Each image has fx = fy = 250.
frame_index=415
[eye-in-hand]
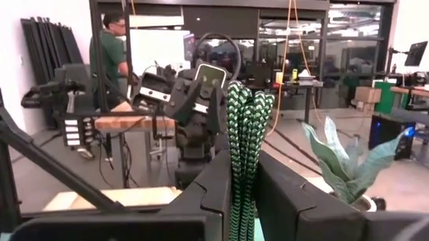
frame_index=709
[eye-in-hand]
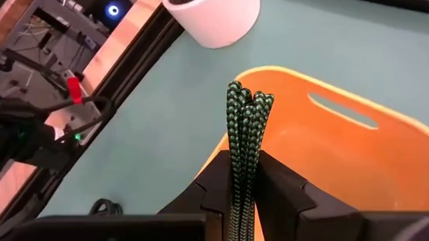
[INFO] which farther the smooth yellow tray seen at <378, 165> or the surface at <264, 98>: the smooth yellow tray seen at <378, 165>
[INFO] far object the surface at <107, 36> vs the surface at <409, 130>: the surface at <107, 36>
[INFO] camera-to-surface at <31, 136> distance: 0.32 m
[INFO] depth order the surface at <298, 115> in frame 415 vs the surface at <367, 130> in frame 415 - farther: the surface at <298, 115> in frame 415
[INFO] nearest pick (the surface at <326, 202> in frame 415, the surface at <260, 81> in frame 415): the surface at <326, 202> in frame 415
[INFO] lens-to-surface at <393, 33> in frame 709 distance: 0.21 m
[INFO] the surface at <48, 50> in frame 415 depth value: 4.00 m
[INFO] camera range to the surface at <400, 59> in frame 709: 0.20 m
